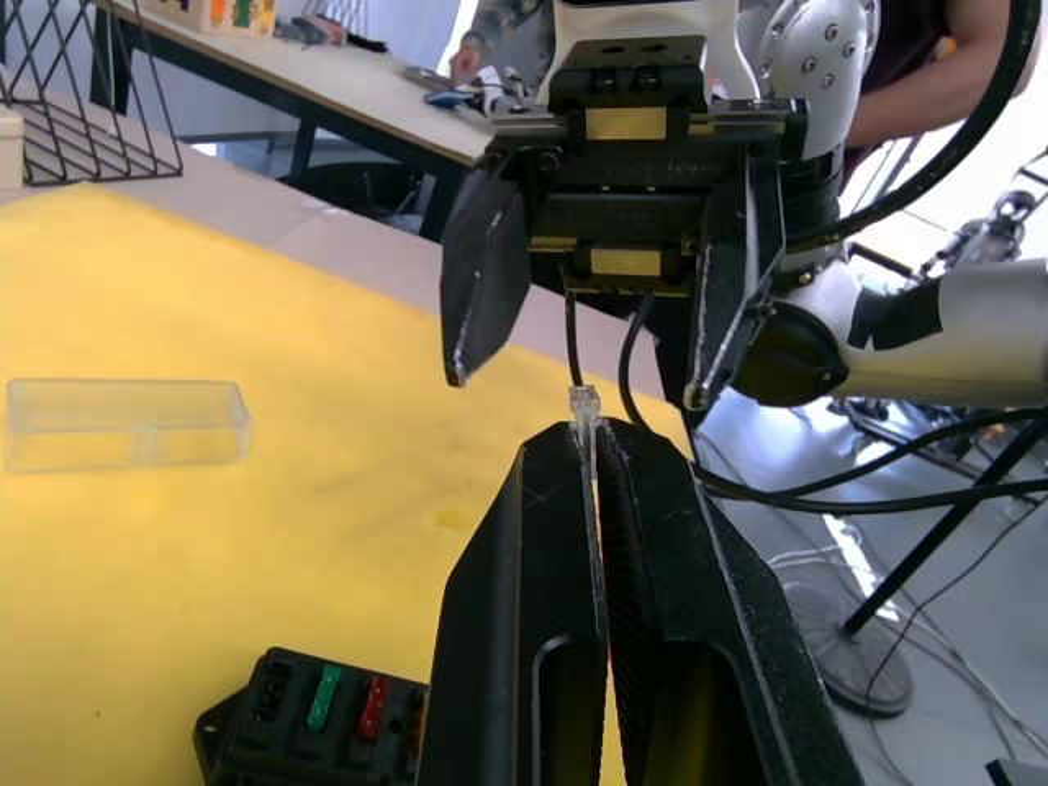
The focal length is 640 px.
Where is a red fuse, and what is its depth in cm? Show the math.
Pixel: (369, 721)
Edges: (365, 742), (379, 676)
Size in pixels = √((379 − 365)² + (742 − 676)²) = 67 px
True size ≈ 2.1 cm
Distance = focal length × true size / size in pixels = 640 × 2.1 / 67 = 20.1 cm
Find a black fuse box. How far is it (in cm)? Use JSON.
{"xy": [315, 721], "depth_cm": 18.8}
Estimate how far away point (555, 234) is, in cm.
18.0
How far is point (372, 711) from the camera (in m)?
0.20
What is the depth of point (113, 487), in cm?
26.3
